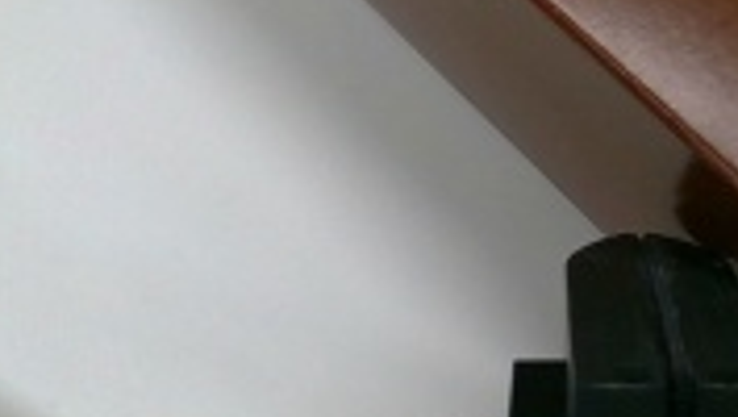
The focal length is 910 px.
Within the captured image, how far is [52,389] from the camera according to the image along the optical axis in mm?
147

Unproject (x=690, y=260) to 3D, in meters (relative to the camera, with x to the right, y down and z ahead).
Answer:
(0.033, 0.005, 0.088)

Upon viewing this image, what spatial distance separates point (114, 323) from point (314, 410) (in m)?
0.035

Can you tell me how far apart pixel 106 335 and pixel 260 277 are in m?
0.025

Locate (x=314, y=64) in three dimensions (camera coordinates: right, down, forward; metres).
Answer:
(-0.008, -0.023, 0.155)

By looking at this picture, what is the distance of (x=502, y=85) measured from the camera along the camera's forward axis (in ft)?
0.367

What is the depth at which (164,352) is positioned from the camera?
0.144 meters

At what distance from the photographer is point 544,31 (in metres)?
0.089

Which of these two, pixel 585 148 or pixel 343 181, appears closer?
pixel 585 148

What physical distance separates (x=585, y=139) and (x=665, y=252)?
0.61 inches

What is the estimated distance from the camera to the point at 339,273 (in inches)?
5.58

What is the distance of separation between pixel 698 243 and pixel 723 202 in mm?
12

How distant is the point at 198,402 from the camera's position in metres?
0.140

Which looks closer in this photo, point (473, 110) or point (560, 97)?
point (560, 97)

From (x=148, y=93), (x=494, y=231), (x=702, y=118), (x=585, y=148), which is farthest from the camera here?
(x=148, y=93)

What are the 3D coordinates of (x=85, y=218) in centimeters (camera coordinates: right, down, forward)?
(-4.3, 0.2, 15.6)

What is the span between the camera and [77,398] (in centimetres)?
14.5

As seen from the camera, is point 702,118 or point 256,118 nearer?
point 702,118

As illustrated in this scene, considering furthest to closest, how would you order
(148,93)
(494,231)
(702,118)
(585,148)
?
(148,93)
(494,231)
(585,148)
(702,118)

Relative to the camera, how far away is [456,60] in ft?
0.418

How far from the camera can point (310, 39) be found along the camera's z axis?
157mm

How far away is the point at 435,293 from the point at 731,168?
0.067 m

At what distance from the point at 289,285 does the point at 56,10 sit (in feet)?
0.218
